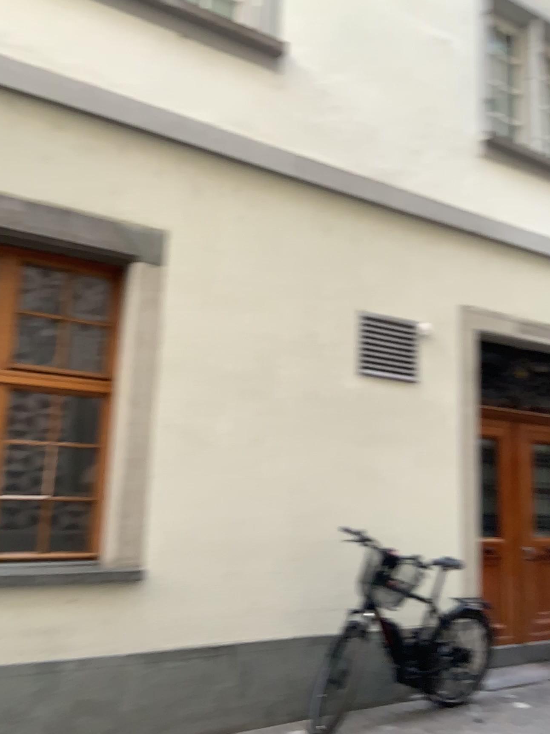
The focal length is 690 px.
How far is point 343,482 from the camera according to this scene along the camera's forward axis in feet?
16.1

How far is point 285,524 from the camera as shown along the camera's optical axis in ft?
15.2

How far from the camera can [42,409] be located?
13.5ft

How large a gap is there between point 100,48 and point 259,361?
222cm

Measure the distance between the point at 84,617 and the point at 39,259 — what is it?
219 centimetres

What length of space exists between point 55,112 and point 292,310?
196cm

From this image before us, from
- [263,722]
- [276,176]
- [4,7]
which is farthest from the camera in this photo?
[276,176]

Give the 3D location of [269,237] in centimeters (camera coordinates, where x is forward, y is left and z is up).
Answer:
(486, 4, 92)

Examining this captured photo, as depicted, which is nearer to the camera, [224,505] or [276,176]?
[224,505]

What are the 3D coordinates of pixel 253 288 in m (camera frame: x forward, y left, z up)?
(4.74, 0.15, 0.54)

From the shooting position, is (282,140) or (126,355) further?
(282,140)

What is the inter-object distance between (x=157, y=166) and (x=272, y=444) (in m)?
1.97

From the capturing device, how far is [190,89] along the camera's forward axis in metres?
4.66

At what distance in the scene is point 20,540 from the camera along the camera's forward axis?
3.98m

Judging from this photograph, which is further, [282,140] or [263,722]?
[282,140]

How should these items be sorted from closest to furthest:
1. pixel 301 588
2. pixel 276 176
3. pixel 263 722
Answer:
pixel 263 722 < pixel 301 588 < pixel 276 176

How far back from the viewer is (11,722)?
358cm

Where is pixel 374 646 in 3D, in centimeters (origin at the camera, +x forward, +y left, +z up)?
(454, -66, -184)

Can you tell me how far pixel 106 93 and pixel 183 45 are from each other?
31.4 inches

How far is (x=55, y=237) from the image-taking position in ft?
13.4

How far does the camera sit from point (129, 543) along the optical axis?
4.05 meters

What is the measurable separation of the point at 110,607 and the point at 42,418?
3.83 feet

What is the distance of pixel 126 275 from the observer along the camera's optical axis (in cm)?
434
